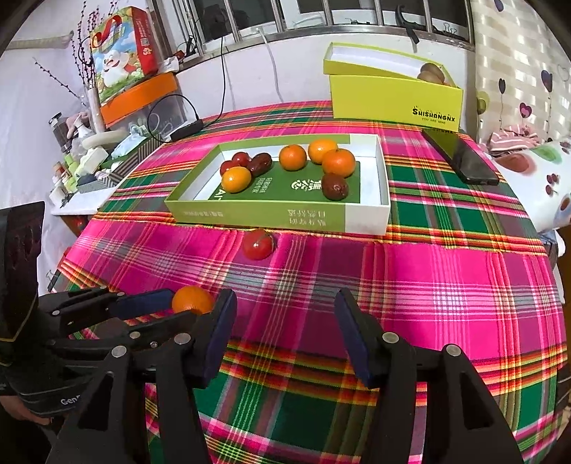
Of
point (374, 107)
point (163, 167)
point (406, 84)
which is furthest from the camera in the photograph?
point (163, 167)

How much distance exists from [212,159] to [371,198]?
239mm

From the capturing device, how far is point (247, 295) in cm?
18.1

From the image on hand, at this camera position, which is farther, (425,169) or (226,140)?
(226,140)

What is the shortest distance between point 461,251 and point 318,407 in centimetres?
17.8

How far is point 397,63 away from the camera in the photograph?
0.37 m

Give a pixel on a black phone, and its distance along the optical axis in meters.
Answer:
(461, 156), 0.248 meters

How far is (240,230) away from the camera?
9.27 inches

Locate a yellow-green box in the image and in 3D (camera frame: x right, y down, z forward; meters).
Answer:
(392, 98), at (0.204, -0.258, 0.342)

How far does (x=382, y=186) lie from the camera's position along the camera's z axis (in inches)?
8.47

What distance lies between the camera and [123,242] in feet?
0.89

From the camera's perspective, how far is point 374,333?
0.08 m

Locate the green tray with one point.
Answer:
(271, 215)

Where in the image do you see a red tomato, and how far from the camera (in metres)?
(259, 244), 0.192 metres

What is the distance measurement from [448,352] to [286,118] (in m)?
0.51

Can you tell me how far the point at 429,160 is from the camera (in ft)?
0.88

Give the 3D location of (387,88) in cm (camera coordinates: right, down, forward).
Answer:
(19.2, -27.1, 33.0)

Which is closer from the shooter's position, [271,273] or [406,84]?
[271,273]

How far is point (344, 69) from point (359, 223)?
333 millimetres

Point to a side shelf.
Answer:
(84, 201)

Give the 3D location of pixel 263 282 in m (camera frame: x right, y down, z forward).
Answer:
(-0.019, 0.042, 0.187)

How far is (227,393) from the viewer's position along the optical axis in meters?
0.12
